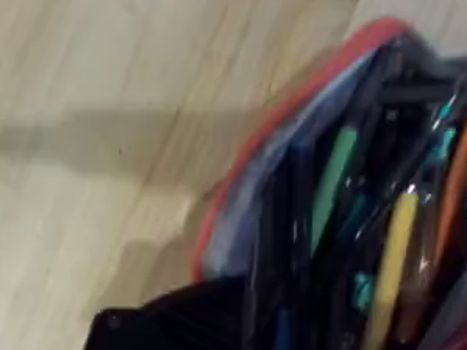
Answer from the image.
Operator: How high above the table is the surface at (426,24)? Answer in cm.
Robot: 0.0
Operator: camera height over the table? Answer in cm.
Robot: 28.0
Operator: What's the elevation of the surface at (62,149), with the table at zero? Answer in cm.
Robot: 0.0
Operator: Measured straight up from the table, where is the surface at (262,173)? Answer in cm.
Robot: 4.2
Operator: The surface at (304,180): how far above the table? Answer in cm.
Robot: 3.4
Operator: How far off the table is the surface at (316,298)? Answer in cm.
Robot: 2.7
